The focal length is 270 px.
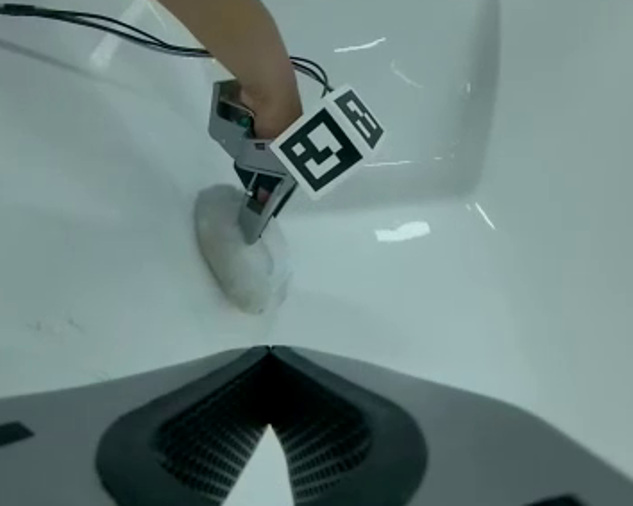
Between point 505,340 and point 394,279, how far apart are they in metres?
0.205

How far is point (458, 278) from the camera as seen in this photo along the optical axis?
0.451 metres

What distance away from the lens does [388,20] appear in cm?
37.0

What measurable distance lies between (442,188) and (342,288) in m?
0.289

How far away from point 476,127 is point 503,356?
16.03 inches

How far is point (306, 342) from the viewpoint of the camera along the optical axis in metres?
0.408

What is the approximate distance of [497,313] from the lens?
0.412m

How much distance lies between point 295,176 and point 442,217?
39.1cm

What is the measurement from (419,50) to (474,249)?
375 millimetres

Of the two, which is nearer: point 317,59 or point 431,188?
point 317,59

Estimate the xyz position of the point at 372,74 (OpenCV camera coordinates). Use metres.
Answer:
(0.112, -0.321, 0.429)

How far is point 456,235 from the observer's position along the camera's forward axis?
1.606ft

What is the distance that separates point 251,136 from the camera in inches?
9.22

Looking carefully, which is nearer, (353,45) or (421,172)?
(353,45)

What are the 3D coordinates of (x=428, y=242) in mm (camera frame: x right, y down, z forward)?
(205, -17, 488)

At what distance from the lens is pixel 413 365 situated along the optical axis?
0.388 metres

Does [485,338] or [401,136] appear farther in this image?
[401,136]

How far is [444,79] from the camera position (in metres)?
0.434

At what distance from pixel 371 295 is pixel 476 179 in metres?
0.315

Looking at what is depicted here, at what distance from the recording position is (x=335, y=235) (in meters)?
0.502

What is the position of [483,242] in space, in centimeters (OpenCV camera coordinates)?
(31.2, -1.3, 47.6)
